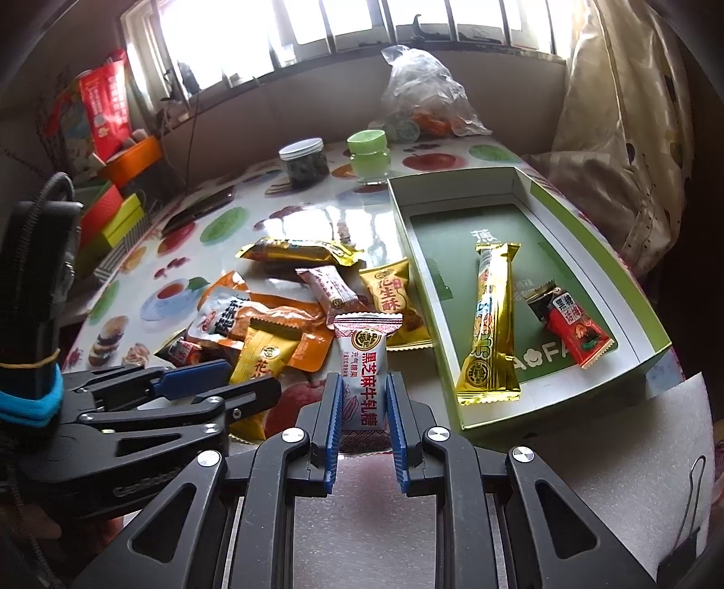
Work out how far the white sesame nougat packet near [364, 363] is from the camera's viewpoint.
1. 42.0 centimeters
2. 77.8 centimeters
3. 12.2 centimeters
4. 22.6 centimeters
=> 3
What's the camera's distance to the dark jar near [304, 161]?
1. 146.0 centimeters
2. 73.3 centimeters
3. 36.8 centimeters
4. 18.5 centimeters
=> 3
depth of the red-black plum packet near [573, 329]
1. 8.1 centimeters
2. 34.3 centimeters
3. 13.1 centimeters
4. 21.1 centimeters
=> 3
How far off is the spot at pixel [521, 268] from whoever took this picture?
1. 19.0 centimeters
2. 33.7 centimeters
=> 1
So how far away from us is the long gold bar near [491, 317] in this picture?
1. 14.3 centimeters
2. 7.7 centimeters
=> 1
distance camera the plastic bag near [421, 100]
1. 56.6 centimeters
2. 83.0 centimeters
3. 26.3 centimeters
4. 38.6 centimeters
=> 4
